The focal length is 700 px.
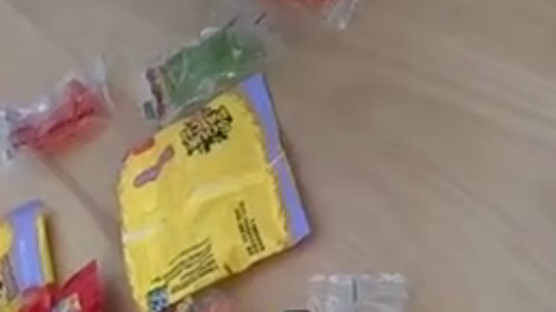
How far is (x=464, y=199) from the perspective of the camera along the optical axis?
228 millimetres

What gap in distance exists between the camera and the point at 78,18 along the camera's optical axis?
39.9 cm

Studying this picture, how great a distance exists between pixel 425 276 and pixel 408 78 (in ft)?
0.252

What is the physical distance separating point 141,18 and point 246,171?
12.8 centimetres

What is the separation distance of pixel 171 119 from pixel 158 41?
0.164 ft

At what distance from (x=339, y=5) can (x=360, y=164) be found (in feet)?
0.244

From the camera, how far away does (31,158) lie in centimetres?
37.6

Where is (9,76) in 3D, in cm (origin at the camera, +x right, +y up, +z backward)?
(-14.7, 4.3, -41.6)

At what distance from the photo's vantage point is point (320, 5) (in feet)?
0.984

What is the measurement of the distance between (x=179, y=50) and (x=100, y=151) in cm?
6.1

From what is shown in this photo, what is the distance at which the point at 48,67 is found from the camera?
0.397m

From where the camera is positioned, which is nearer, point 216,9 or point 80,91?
point 216,9

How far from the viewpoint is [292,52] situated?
29.9 cm

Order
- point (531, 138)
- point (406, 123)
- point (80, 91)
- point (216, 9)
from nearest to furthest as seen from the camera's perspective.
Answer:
1. point (531, 138)
2. point (406, 123)
3. point (216, 9)
4. point (80, 91)

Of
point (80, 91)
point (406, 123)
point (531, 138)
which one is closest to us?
point (531, 138)

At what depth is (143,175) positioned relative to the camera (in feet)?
1.001

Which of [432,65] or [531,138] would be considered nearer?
[531,138]

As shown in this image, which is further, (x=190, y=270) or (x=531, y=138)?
(x=190, y=270)

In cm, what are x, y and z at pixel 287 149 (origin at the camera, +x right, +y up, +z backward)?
(0.5, 0.2, -28.1)

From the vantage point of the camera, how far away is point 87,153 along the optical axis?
351 millimetres

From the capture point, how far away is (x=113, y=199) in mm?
328

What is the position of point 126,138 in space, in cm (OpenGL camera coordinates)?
(-6.9, 0.7, -33.9)
